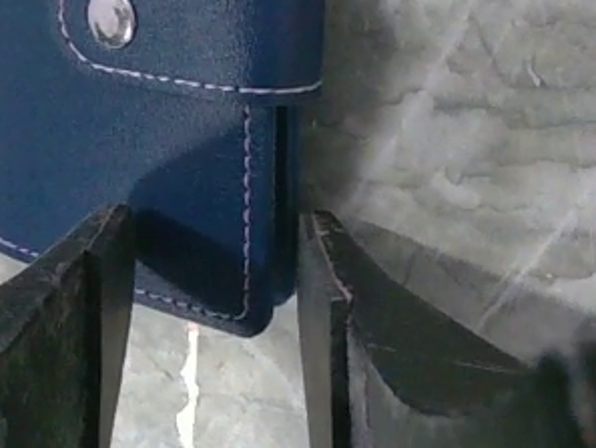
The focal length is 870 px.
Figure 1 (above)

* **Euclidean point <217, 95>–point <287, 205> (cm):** 2.3
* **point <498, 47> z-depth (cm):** 12.7
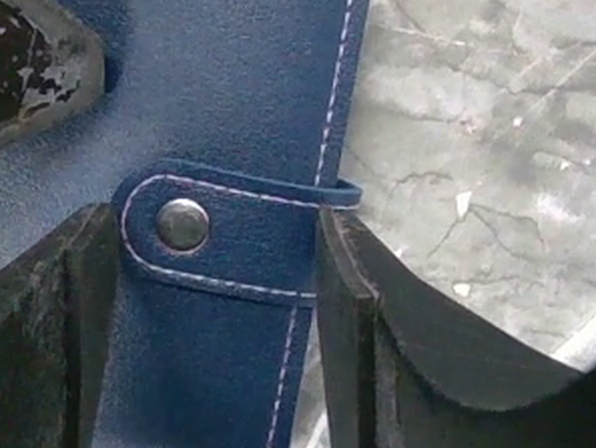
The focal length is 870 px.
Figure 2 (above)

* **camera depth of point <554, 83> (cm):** 17.0
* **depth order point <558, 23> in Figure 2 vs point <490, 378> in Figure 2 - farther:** point <558, 23> in Figure 2
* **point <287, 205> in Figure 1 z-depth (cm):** 14.2
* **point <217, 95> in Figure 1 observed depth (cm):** 12.9
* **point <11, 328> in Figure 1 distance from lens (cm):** 9.4
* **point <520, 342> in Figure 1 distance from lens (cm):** 14.0
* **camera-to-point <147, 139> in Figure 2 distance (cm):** 15.4
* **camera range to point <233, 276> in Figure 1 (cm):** 14.2
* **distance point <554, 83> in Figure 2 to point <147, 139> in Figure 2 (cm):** 7.9
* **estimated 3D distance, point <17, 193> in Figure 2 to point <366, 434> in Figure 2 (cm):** 8.7
